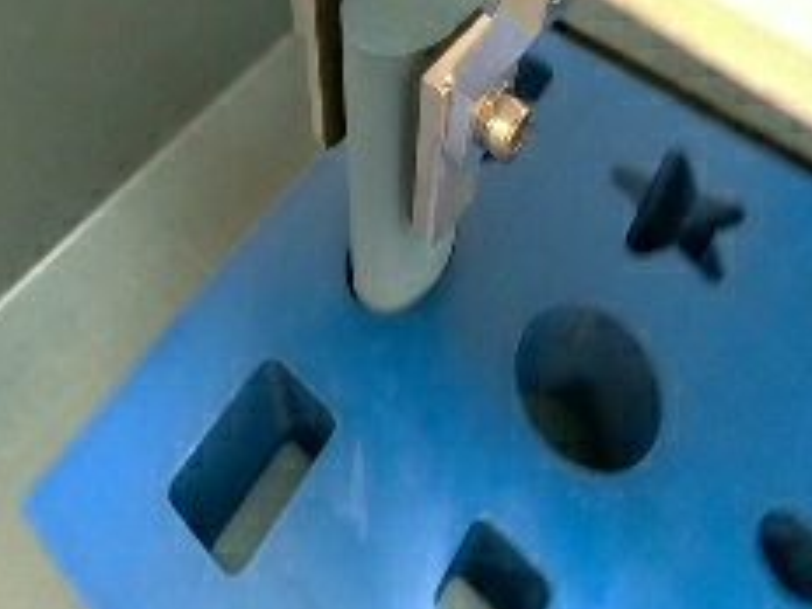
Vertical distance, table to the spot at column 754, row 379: 5 cm
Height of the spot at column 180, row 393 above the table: 5 cm
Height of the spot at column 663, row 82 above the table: 0 cm
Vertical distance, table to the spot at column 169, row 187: 0 cm
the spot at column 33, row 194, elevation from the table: 2 cm
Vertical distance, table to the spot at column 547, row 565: 5 cm
